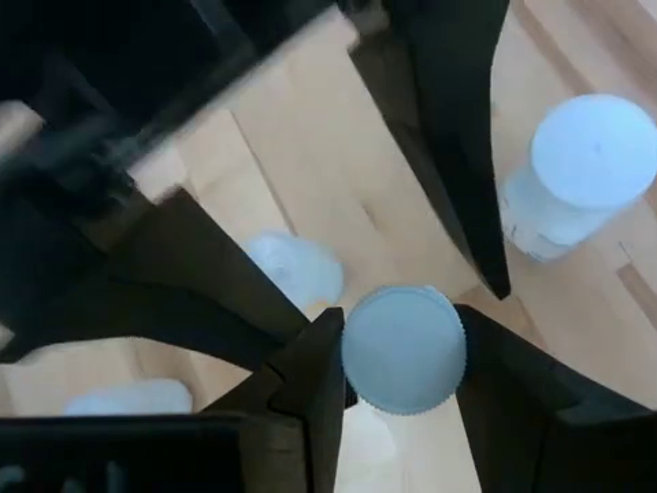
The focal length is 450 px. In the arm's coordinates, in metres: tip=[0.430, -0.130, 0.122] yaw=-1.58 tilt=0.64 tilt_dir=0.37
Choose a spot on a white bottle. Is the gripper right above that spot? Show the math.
White bottle: at (590, 170)
Spot straight below the gripper: (394, 328)
Offset right in the image: about 0.058 m
Offset up in the image: about 0.050 m
Image right, in the arm's axes = (cos(yaw), sin(yaw)) = (cos(-1.58), sin(-1.58)) = (-0.009, -1.000)
Image up, in the arm's axes = (-sin(yaw), cos(yaw)) = (1.000, -0.009)
Move = offset right * image right + offset up * image up = 0.058 * (-0.009, -1.000) + 0.050 * (1.000, -0.009) = (0.049, -0.058) m
New position = tip + move = (0.430, -0.130) + (0.049, -0.058) = (0.479, -0.188) m
Distance to move = sqrt(0.049^2 + (-0.058)^2) = 0.076 m
Lined up (within 0.02 m)? 0.076 >= 0.02, so no
